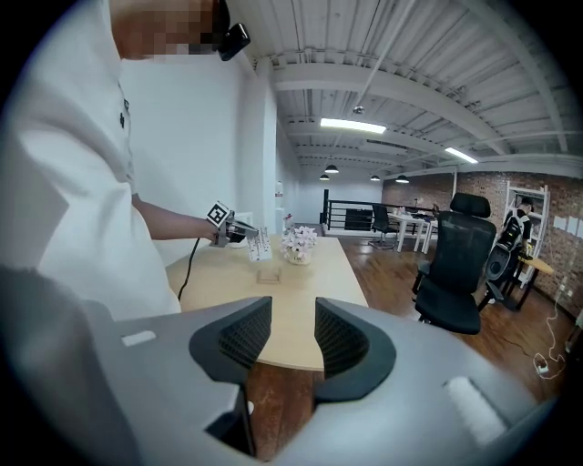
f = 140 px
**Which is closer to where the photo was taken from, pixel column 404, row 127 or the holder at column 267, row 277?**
The holder at column 267, row 277 is closer to the camera.

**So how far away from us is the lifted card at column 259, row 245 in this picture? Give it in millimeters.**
It's roughly 510 mm from the lens.

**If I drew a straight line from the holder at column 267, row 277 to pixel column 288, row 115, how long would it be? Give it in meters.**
Somewhere around 3.542 m.

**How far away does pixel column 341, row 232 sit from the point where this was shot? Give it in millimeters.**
The depth is 3707 mm.

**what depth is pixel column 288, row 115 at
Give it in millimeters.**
I'd estimate 2626 mm.

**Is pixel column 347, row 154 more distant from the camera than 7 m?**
no

